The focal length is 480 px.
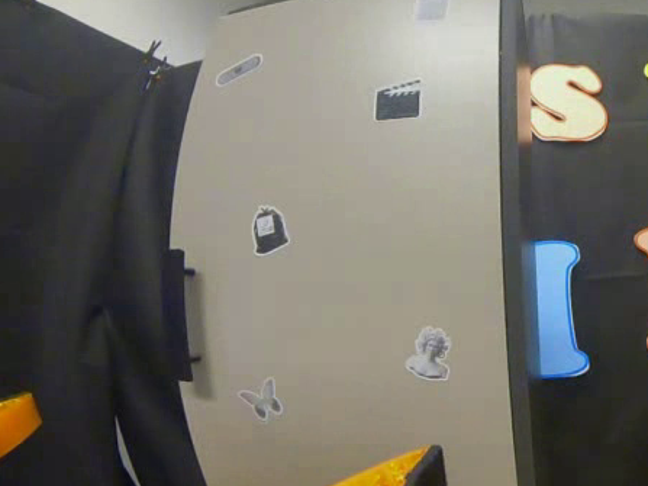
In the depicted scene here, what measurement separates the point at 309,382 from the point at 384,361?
0.08m

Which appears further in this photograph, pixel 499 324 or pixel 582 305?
pixel 582 305

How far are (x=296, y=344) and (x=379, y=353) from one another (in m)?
0.09

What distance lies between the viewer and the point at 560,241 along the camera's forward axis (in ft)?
2.66

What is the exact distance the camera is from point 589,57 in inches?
34.04

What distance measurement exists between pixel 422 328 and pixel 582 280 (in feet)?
1.90

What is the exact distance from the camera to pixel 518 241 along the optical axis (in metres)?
0.34

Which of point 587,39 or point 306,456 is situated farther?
point 587,39

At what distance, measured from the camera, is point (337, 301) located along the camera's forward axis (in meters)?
0.41

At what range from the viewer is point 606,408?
0.72 meters

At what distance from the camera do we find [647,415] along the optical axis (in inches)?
26.84

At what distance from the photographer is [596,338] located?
29.57 inches

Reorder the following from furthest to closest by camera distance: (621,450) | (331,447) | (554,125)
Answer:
(554,125) > (621,450) > (331,447)

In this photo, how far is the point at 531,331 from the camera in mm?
366

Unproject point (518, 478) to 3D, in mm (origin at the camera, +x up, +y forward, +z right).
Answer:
(-227, 321, 141)

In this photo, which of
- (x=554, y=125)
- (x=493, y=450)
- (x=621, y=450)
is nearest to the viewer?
(x=493, y=450)

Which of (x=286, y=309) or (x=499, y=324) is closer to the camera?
(x=499, y=324)

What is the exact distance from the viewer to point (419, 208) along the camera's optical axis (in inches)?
15.09

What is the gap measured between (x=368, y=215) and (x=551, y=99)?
0.71m

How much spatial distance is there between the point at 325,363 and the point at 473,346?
139mm

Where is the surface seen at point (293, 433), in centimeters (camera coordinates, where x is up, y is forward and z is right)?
(-20.2, 42.8, -4.7)

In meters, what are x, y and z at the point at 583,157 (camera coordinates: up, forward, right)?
(0.208, 0.822, 0.515)

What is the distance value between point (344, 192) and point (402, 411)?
0.725 ft
